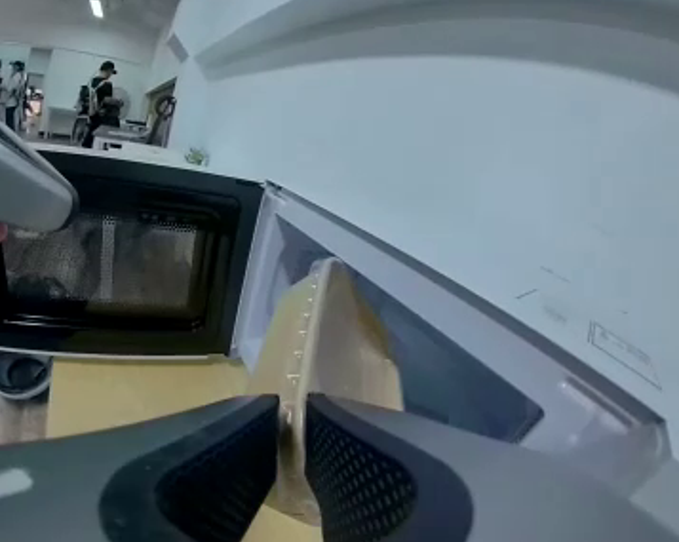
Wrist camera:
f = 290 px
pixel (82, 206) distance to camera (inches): 8.2
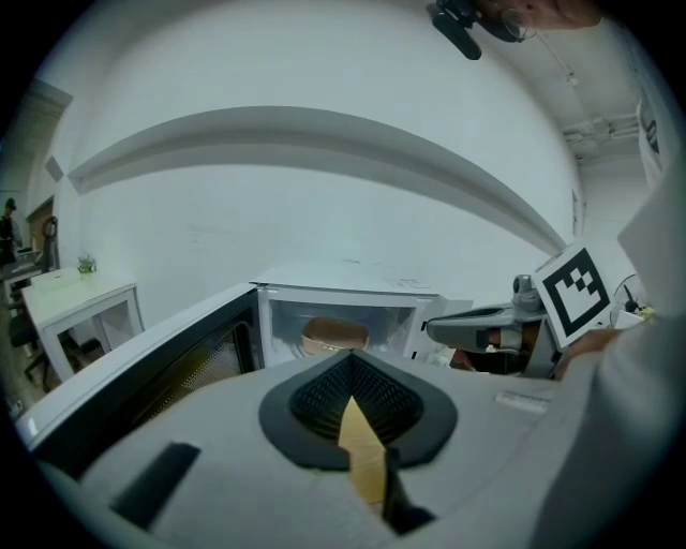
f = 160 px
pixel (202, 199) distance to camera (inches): 19.9
